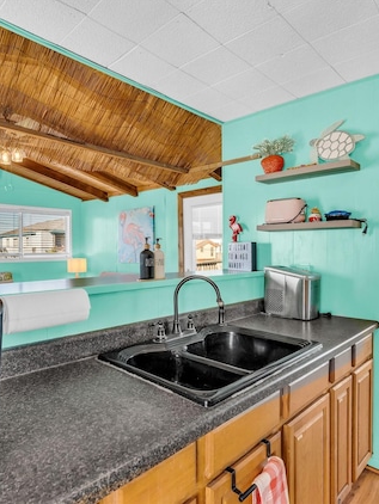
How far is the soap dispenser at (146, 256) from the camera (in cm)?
166.2
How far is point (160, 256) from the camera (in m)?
1.70
